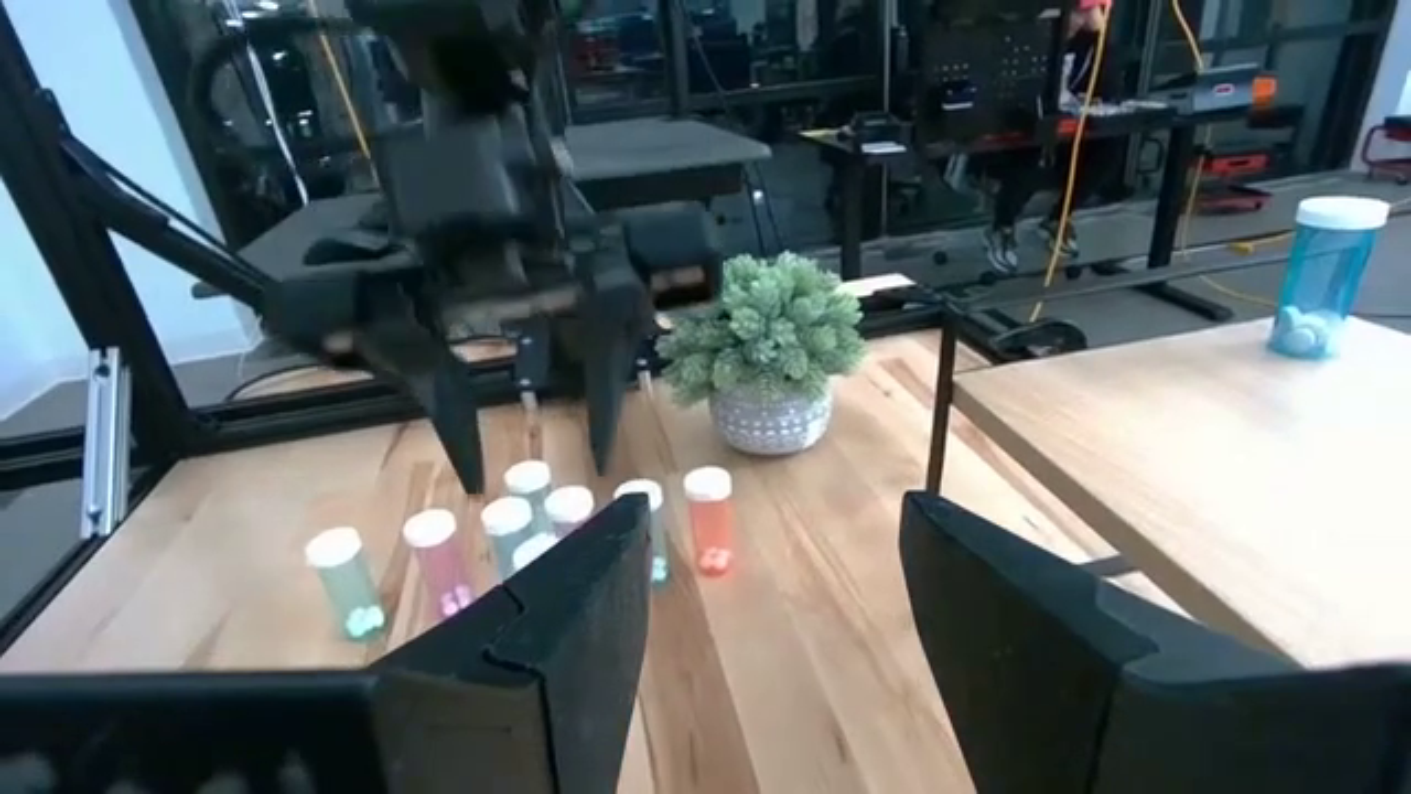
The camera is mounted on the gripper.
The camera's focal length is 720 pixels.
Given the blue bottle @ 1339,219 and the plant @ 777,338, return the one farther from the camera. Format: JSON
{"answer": "plant"}
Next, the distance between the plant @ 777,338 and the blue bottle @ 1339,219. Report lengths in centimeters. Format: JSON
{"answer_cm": 28.7}
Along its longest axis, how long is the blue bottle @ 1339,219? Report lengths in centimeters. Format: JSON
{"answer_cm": 6.5}
